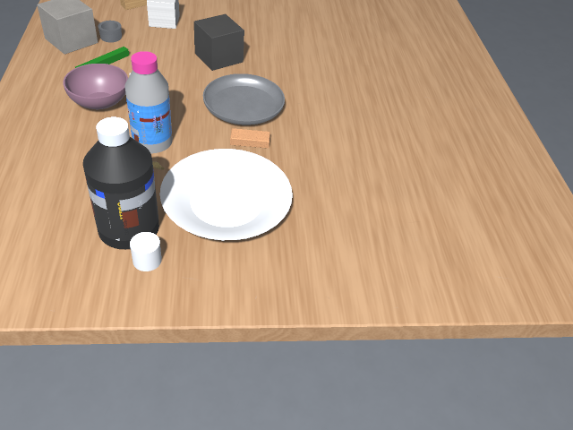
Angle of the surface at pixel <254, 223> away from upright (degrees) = 64
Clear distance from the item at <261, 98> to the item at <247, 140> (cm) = 1.1
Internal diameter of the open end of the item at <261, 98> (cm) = 11.4
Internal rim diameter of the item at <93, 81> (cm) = 8.2
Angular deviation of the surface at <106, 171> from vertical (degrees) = 37
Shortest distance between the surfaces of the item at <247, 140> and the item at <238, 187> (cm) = 3.3
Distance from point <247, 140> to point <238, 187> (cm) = 8.6
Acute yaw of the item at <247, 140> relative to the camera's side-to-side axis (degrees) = 2
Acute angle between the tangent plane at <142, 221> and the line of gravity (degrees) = 0
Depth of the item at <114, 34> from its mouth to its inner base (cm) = 1.5
